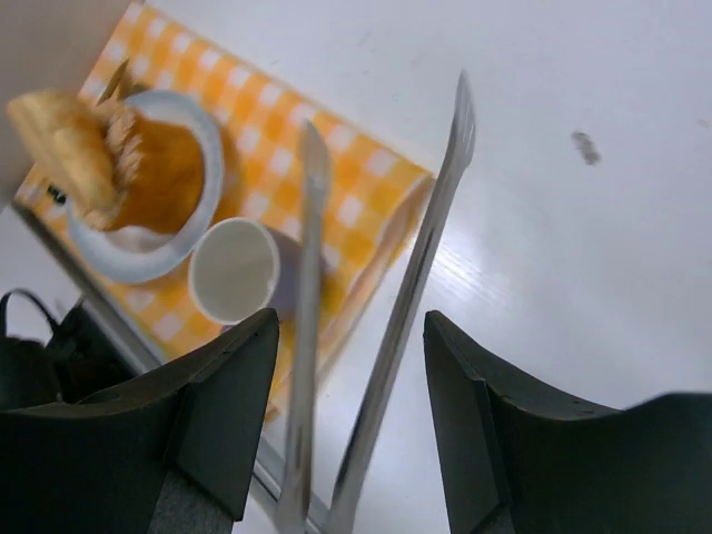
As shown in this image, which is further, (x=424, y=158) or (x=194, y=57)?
(x=194, y=57)

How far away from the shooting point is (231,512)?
102 millimetres

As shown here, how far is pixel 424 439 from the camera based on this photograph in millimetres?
366

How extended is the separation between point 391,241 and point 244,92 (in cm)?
22.6

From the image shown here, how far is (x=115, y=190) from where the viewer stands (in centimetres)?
34.8

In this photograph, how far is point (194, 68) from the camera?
48.2 cm

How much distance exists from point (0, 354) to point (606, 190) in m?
0.52

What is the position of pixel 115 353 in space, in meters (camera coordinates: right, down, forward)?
(-0.274, 0.098, 0.473)

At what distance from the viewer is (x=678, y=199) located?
330mm

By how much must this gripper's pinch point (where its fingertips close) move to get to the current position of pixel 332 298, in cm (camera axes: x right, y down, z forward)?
(-2.5, 1.3, 24.8)

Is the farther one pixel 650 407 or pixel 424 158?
pixel 424 158

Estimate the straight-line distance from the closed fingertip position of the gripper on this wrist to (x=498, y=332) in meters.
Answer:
0.24

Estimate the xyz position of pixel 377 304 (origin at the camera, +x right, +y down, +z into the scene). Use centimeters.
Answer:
(1.1, 3.6, 39.5)

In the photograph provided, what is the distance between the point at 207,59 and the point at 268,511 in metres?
0.47

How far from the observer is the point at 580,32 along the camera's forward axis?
369mm

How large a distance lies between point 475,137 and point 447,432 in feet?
1.08

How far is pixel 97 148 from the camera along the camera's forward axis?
35.2 centimetres

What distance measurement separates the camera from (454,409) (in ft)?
0.32

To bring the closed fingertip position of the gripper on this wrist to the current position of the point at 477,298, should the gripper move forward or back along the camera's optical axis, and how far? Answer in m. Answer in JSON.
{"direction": "forward", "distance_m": 0.218}

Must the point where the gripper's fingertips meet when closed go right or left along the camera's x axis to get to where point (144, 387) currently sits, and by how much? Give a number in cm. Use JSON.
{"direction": "left", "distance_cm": 3.6}

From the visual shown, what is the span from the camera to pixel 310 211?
41.6cm

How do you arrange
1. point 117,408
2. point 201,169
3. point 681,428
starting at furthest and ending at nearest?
point 201,169
point 117,408
point 681,428

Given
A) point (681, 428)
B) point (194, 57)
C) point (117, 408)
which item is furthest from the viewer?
point (194, 57)

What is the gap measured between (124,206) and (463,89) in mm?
318

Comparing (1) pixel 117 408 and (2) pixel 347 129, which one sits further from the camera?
(2) pixel 347 129

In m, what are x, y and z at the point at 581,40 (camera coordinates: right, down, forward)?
(0.184, -0.190, 0.368)

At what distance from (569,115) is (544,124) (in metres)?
0.02
